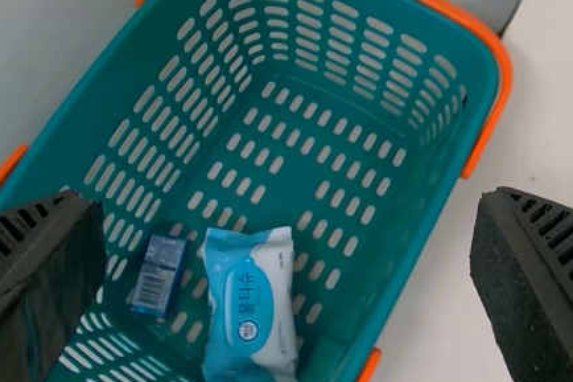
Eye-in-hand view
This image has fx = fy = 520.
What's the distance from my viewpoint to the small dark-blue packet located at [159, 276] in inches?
roughly 19.3 inches

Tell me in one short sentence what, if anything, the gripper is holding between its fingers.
The gripper is open and isn't holding anything between its fingers.

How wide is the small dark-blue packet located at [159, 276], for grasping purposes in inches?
roughly 1.4 inches

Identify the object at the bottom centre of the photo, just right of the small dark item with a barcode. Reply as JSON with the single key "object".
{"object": "light-blue and white soft packet"}

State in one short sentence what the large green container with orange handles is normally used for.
It is normally used for carrying or holding items, such as shopping.

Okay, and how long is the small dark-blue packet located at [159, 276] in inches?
roughly 3.0 inches

